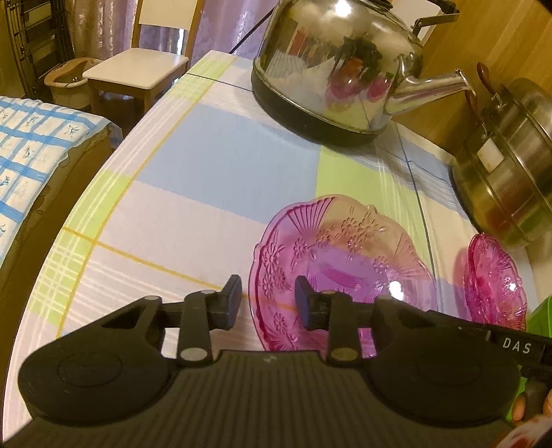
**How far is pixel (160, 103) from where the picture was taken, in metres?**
The range from the camera to pixel (160, 103) is 0.284 m.

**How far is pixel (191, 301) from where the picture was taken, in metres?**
The range from the camera to pixel (191, 301) is 0.096 m.

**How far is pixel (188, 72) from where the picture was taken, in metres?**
The range from the camera to pixel (188, 72) is 0.342 m.

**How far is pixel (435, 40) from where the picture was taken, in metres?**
The range from the camera to pixel (435, 40) is 0.309 m.

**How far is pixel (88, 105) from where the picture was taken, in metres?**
The range from the camera to pixel (88, 105) is 1.091 m.

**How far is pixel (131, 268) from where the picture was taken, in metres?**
The range from the camera to pixel (131, 268) is 0.174 m.

